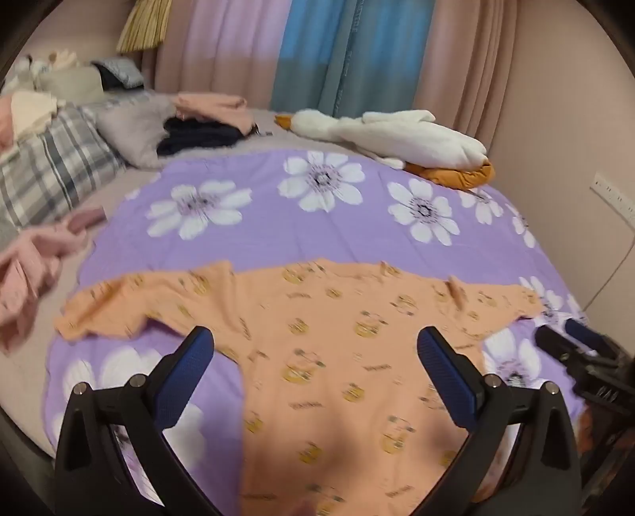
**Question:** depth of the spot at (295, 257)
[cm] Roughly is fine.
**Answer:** 42 cm from the camera.

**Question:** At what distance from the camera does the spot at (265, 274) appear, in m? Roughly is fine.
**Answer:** Around 0.37 m.

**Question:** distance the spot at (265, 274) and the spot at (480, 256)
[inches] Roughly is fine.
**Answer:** My estimate is 21 in.

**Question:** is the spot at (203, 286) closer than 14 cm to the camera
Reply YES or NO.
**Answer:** NO

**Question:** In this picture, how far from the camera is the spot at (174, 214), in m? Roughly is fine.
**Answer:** Close to 0.45 m.

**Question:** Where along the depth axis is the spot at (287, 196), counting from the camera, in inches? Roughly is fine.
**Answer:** It's 23 in away.

